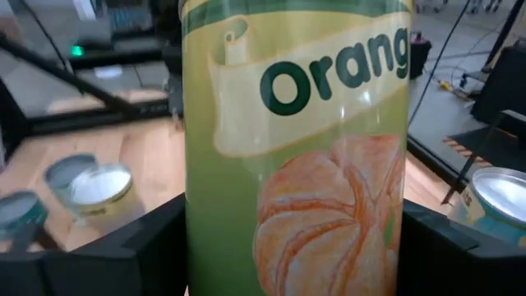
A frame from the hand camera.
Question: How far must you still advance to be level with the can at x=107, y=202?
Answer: 0.152 metres

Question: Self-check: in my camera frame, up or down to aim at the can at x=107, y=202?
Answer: down

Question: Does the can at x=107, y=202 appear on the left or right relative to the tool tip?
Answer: left

